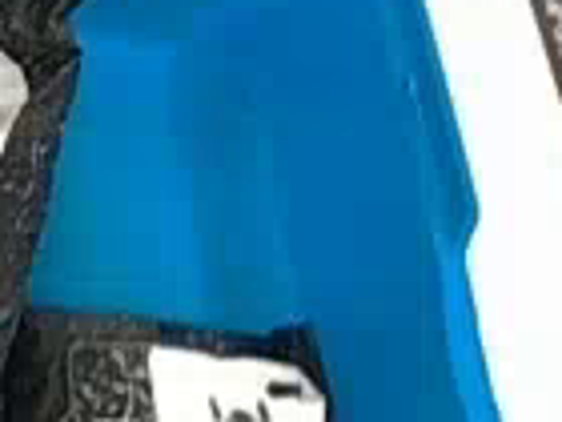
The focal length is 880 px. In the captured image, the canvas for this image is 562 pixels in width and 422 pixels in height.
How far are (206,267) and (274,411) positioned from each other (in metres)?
0.077

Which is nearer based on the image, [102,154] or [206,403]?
[206,403]

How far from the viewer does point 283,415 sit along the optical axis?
256 millimetres

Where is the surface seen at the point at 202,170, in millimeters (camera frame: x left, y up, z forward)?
(31, 15, 331)

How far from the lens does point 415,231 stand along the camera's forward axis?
0.978ft

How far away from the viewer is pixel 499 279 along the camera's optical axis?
1.360 ft

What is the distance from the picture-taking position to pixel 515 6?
1.667 ft

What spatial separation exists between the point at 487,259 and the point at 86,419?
24.9cm

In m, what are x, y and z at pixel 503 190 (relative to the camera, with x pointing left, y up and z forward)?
(-0.103, 0.009, 0.440)

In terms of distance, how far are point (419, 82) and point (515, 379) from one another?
0.151m

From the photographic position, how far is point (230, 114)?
0.348m

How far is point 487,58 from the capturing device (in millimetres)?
475

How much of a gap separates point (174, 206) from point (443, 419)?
117 millimetres

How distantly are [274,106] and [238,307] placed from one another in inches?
3.27

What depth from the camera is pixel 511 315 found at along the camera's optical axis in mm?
410

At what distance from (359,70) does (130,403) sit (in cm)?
15.8

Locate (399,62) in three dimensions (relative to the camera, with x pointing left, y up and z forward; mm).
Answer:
(-40, 52, 317)

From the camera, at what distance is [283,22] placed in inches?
13.38

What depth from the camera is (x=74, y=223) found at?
0.959 ft
